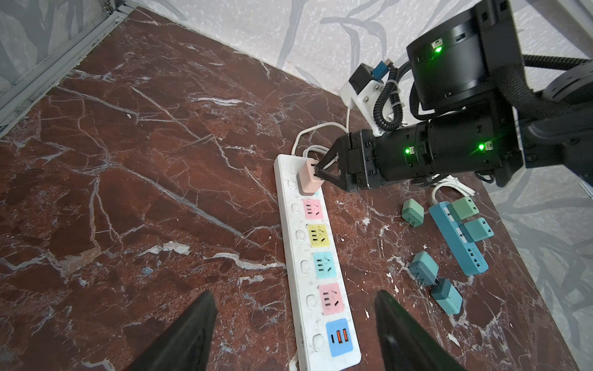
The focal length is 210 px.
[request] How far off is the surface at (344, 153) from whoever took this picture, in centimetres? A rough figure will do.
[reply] Approx. 26 cm.
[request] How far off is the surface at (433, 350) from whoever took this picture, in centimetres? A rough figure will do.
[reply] Approx. 6 cm.
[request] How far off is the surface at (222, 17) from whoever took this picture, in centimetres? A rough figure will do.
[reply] Approx. 51 cm.
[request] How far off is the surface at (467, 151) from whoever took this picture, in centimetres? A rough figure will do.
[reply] Approx. 18 cm.
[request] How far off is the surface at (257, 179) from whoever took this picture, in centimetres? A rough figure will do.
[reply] Approx. 37 cm.
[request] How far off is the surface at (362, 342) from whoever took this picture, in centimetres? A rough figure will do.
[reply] Approx. 31 cm.
